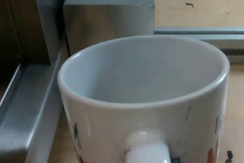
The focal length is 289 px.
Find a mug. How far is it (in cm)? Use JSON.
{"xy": [142, 95], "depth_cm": 19.1}
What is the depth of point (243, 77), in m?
0.31
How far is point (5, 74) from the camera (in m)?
0.21
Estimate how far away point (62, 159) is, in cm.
22.4
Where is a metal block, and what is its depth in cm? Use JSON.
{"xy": [109, 19], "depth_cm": 24.8}
